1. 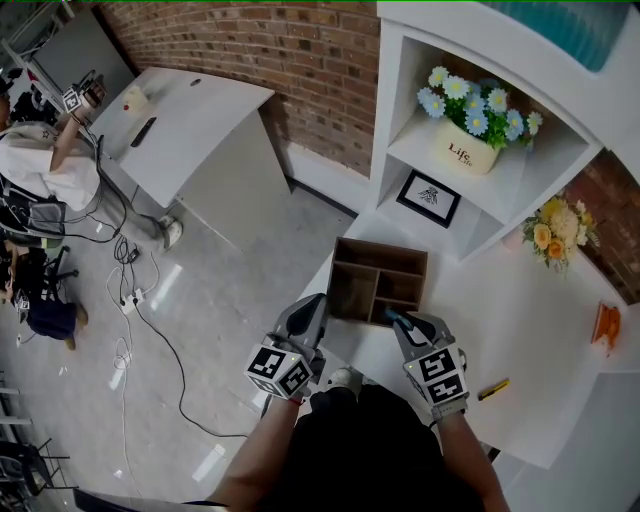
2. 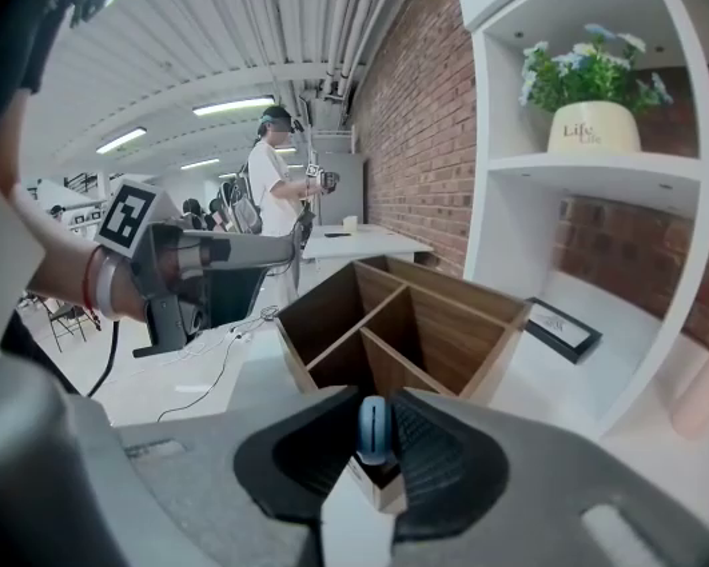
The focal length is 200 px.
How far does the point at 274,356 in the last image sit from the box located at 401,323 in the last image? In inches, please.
7.8 inches
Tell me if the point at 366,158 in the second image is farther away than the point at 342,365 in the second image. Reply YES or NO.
YES
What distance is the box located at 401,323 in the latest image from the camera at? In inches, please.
7.0 inches
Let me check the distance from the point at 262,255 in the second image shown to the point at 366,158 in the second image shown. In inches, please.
96.3 inches
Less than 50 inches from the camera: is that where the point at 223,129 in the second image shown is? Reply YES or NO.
NO
